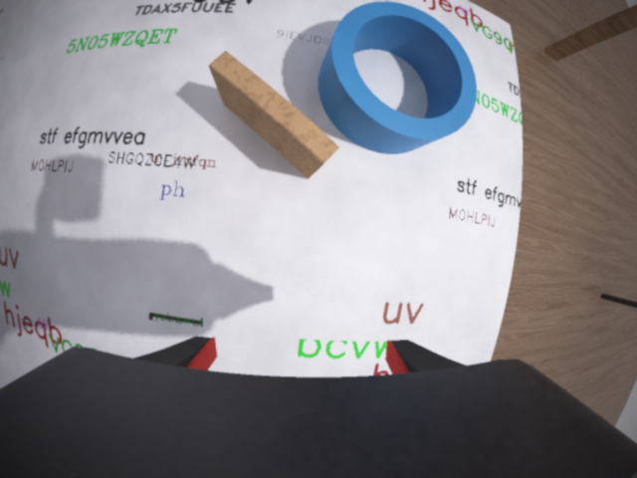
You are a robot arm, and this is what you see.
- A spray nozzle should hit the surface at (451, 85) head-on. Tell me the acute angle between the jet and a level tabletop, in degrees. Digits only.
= 0
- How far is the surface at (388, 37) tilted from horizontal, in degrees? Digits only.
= 90
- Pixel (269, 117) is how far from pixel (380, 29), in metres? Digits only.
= 0.113
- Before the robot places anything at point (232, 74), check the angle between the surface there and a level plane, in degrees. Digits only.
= 1
